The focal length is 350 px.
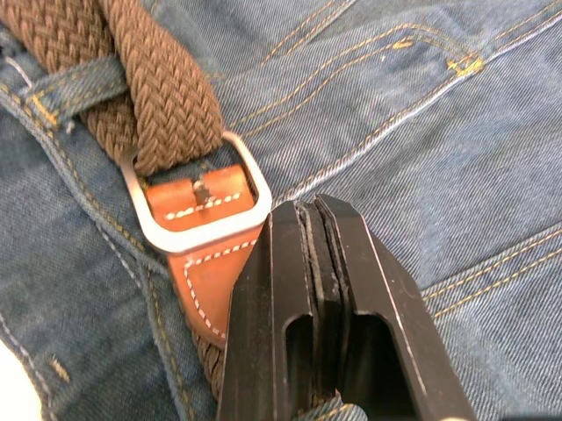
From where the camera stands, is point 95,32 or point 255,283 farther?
point 95,32

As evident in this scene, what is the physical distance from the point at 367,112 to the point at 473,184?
0.047 meters

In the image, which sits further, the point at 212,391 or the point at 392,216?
the point at 392,216

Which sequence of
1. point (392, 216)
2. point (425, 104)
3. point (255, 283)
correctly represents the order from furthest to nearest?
1. point (425, 104)
2. point (392, 216)
3. point (255, 283)

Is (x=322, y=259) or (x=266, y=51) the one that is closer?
(x=322, y=259)

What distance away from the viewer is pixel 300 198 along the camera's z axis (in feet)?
0.387

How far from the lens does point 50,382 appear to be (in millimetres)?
85

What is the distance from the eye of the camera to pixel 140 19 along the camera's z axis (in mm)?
105

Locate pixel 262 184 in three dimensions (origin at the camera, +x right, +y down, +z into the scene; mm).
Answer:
(-6, -7, 107)

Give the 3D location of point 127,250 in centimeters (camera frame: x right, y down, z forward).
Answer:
(-4.5, 1.3, 10.0)

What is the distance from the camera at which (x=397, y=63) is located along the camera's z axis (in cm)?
14.6

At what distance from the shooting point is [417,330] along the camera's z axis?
5.6 cm

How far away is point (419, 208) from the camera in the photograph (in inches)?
4.60

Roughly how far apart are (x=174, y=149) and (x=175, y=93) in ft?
0.055

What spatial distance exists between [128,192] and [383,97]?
0.098 meters

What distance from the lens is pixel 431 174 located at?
12.4 centimetres

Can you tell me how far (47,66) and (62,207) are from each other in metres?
0.043

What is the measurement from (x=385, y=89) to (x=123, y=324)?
12.2cm

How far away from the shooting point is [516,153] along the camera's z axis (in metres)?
0.136

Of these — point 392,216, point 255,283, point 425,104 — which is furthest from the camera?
point 425,104

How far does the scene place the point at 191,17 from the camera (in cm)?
15.2

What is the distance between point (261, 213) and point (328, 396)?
51 millimetres

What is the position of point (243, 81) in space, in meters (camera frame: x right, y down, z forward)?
(-0.015, -0.048, 0.134)
